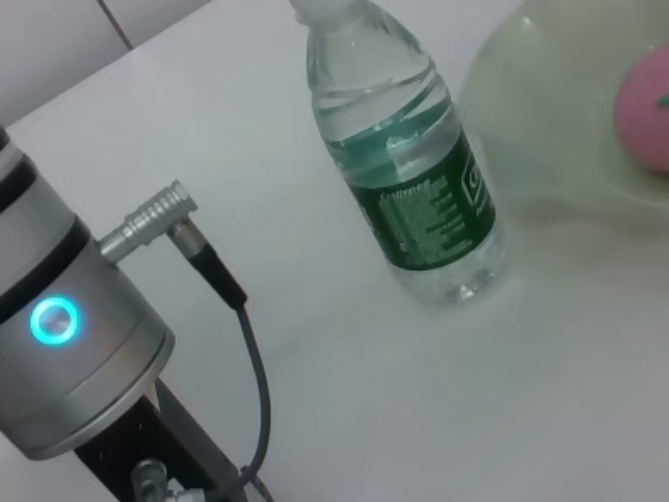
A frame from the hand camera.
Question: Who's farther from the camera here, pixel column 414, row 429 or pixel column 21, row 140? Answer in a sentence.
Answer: The farther one is pixel column 21, row 140.

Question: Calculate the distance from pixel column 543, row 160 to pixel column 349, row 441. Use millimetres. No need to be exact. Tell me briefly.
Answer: About 172 millimetres.

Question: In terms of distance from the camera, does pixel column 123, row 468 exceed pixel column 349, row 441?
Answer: No.

